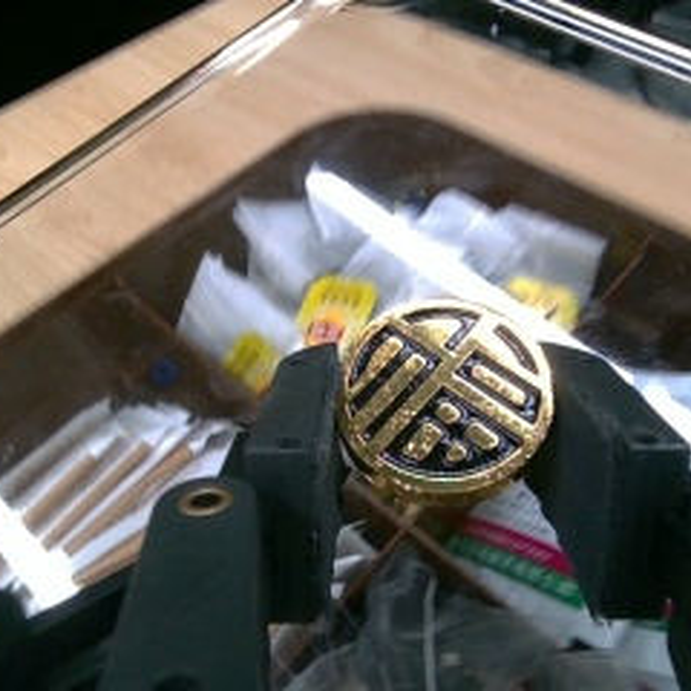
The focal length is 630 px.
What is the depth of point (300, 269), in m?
0.218
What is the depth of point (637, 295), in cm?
21.8
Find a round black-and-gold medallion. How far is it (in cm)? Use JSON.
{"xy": [444, 398], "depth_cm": 9.1}
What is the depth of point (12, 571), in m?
0.169
